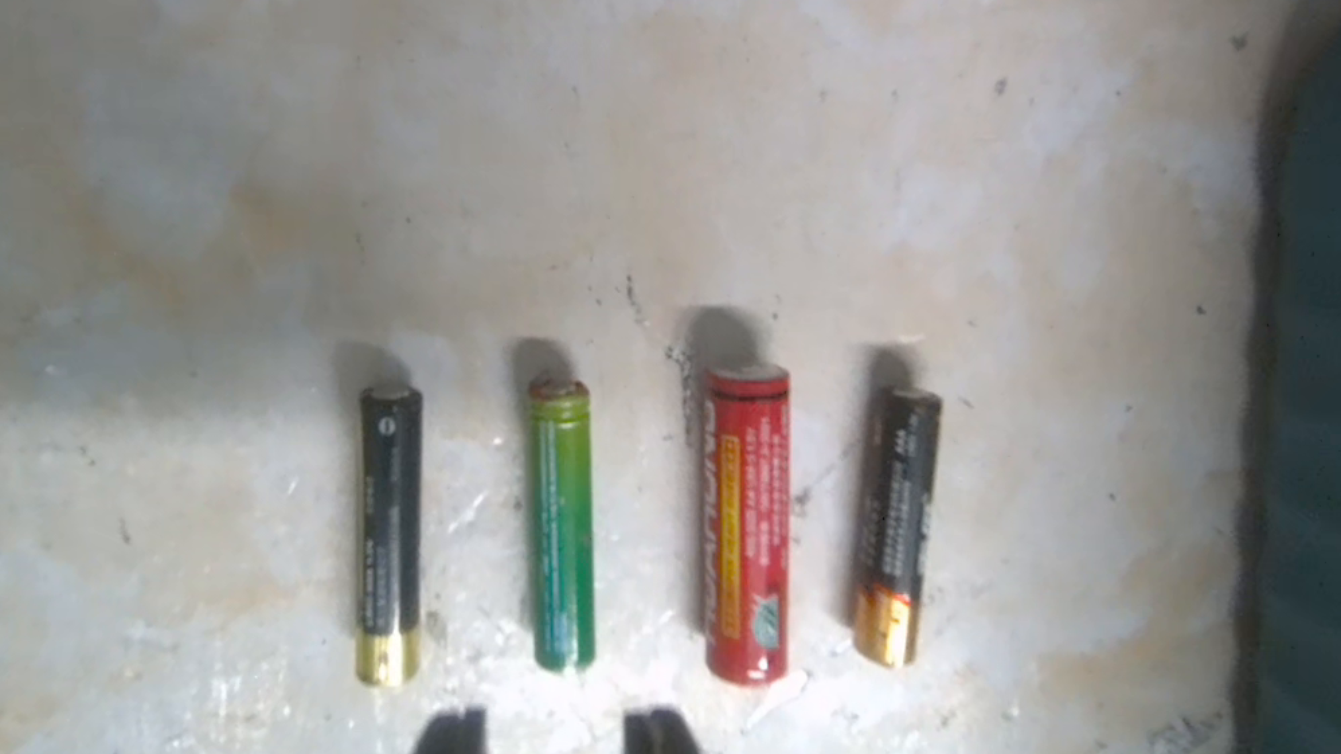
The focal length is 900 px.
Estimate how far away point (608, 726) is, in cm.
15.5
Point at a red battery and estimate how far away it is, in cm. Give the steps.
Location: (749, 394)
Edges: (746, 367), (746, 683)
Apparent size = 683 - 367 = 316 px
True size: about 4.8 cm
Distance from the camera = focal length * true size / apparent size = 900 * 4.8 / 316 = 13.7 cm
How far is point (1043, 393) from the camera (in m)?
0.158
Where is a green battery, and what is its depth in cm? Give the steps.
Location: (560, 405)
Edges: (558, 379), (565, 668)
Apparent size = sqrt((565 - 558)^2 + (668 - 379)^2) = 289 px
True size: about 4.4 cm
Distance from the camera = focal length * true size / apparent size = 900 * 4.4 / 289 = 13.7 cm
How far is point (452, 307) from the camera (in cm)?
14.5
